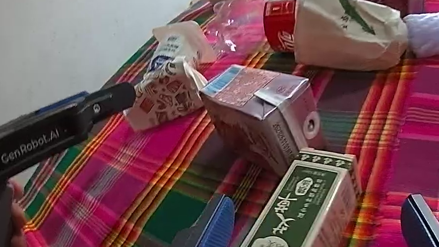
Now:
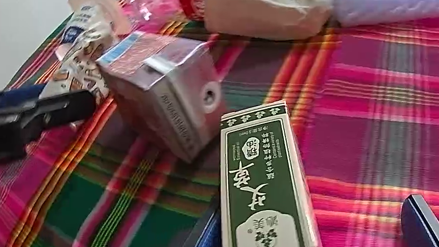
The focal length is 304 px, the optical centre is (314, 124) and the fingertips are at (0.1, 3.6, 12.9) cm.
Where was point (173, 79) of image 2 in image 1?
[283, 111]
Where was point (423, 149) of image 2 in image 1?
out of view
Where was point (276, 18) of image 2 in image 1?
[360, 52]
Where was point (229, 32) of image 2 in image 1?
[316, 64]
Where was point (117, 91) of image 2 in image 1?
[221, 117]
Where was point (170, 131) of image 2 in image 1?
[279, 154]
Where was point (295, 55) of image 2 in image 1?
[378, 85]
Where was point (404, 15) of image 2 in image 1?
out of view
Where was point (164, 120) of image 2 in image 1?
[275, 145]
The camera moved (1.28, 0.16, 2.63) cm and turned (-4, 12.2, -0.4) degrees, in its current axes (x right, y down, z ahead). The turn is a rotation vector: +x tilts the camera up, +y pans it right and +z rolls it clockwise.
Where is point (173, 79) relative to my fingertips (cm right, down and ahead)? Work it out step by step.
Same point in image 1: (283, 111)
Lens distortion: too large to triangulate
Depth ≈ 11.9 cm
Right of the camera ≈ -6.0 cm
Down from the camera ≈ -1.9 cm
From the fingertips = (right, down, depth) - fingertips = (-6.0, -1.9, 11.9) - (0.1, 3.6, 12.9) = (-6.1, -5.5, -1.0) cm
Would closing now pinch that exact spot? no
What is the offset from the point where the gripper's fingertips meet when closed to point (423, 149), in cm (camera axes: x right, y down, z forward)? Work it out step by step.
Same point in image 1: out of view, so can't triangulate
Depth ≈ 14.6 cm
Right of the camera ≈ 5.5 cm
Down from the camera ≈ 1.3 cm
From the fingertips = (right, down, depth) - fingertips = (5.5, 1.3, 14.6) - (0.1, 3.6, 12.9) = (5.4, -2.3, 1.7) cm
Would closing now pinch that exact spot? no
